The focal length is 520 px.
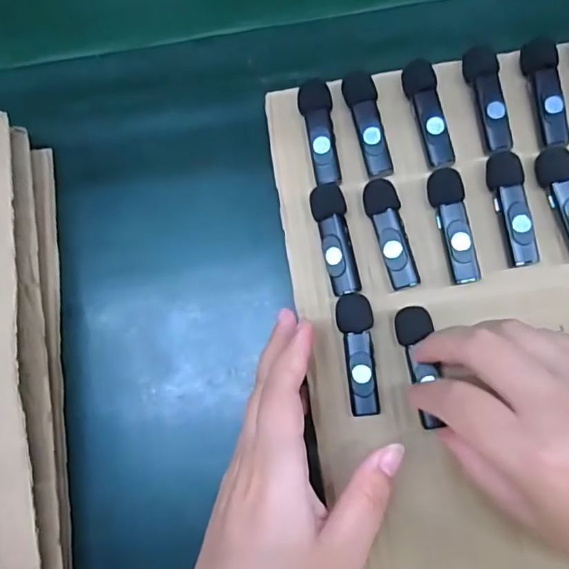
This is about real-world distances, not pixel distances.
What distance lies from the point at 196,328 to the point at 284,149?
125mm

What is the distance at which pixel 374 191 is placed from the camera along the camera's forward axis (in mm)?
301

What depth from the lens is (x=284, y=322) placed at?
291mm

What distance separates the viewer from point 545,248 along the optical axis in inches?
11.72

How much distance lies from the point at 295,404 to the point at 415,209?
140 mm

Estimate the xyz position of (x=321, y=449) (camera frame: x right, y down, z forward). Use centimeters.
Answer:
(2.1, 9.2, 29.1)

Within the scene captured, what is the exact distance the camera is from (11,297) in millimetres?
294

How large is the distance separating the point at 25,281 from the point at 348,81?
0.748 feet

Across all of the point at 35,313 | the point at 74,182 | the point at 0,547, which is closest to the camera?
the point at 0,547

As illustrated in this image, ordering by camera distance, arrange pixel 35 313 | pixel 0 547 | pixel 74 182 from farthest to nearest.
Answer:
1. pixel 74 182
2. pixel 35 313
3. pixel 0 547

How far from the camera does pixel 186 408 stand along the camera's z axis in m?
0.32

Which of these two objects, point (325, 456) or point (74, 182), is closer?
point (325, 456)

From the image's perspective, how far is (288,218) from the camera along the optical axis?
31.3 cm

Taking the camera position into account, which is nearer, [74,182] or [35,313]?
[35,313]

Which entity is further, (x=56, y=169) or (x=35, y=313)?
(x=56, y=169)

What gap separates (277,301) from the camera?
33.2 centimetres

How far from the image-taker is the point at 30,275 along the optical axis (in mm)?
318

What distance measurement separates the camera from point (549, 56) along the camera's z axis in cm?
30.1

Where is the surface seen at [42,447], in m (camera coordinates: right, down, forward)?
(-0.137, 0.092, 0.296)

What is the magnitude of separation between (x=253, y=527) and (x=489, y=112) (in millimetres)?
252

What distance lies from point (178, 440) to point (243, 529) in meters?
0.11

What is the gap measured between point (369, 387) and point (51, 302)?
0.20m

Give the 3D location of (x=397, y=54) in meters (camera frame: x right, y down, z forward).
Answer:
(0.075, -0.152, 0.345)
